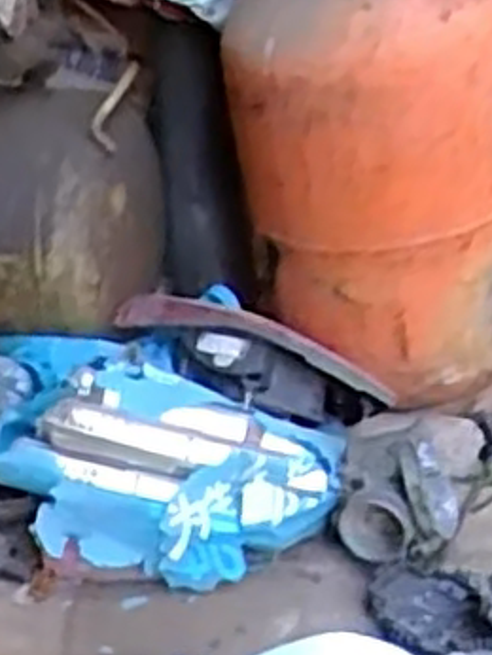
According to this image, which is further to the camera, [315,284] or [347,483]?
[315,284]

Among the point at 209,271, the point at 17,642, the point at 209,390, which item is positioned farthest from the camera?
the point at 209,271

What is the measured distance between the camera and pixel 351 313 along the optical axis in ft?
3.97

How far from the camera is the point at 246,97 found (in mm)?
1152

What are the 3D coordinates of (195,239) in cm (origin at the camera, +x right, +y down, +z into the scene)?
(-6.2, -10.8, 146.2)

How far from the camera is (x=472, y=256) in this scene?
115.2 centimetres

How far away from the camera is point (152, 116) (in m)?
1.43

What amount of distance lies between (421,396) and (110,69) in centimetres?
63.0

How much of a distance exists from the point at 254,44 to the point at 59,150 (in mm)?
227

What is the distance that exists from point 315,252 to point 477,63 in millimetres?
241

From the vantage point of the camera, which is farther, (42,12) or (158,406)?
(42,12)

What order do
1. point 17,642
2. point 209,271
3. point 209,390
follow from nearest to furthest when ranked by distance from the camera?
point 17,642 < point 209,390 < point 209,271

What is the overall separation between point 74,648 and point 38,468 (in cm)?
16.9

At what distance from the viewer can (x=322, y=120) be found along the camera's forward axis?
1108 millimetres

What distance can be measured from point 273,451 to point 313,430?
49mm

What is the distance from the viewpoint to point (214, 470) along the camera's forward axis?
1.08 metres

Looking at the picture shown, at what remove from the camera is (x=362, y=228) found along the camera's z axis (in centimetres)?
115.5

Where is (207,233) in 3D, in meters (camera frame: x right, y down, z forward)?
(-0.048, -0.114, 1.451)

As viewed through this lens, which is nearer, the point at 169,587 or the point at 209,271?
the point at 169,587

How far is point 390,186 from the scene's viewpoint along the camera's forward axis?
1125mm

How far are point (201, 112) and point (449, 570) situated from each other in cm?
60.4

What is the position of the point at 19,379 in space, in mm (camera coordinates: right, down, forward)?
(-231, 53, 1185)

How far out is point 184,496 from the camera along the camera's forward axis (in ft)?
3.50
